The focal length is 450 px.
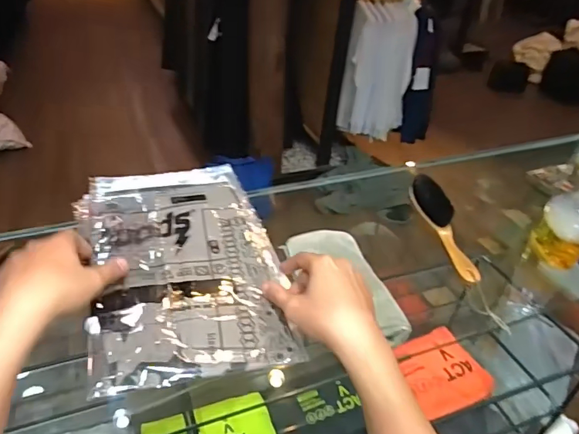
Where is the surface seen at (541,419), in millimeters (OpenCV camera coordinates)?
(669, 540, 1248)

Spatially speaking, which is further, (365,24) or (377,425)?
(365,24)

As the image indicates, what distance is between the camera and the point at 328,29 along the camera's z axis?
2.518 meters

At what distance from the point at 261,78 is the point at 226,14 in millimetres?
374

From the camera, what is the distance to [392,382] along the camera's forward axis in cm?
40.7

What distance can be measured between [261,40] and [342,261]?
212.3 cm

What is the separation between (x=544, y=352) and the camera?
128.9 centimetres

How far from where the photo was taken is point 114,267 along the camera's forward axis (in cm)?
46.1

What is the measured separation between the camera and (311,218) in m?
2.756

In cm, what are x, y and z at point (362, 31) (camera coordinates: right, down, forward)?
(38.8, -99.8, 245.4)

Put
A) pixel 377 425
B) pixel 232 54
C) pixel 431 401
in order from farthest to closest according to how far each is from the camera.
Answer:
pixel 232 54 > pixel 431 401 > pixel 377 425

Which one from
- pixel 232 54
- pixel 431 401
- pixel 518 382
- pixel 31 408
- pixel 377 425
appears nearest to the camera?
pixel 377 425

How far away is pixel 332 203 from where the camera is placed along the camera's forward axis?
9.003 feet

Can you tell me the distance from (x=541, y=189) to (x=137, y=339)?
3.948ft

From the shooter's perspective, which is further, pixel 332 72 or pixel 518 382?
pixel 332 72

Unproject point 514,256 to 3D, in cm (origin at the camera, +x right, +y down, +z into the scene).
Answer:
(62.7, 10.9, 130.5)

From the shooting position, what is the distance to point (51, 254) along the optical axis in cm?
40.9

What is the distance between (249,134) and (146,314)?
2219 mm

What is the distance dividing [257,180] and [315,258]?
2.235 metres

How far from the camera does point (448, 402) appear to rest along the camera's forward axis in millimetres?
1186

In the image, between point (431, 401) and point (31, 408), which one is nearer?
point (31, 408)

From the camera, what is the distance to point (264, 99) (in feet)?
8.291

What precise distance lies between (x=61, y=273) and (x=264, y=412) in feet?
2.776
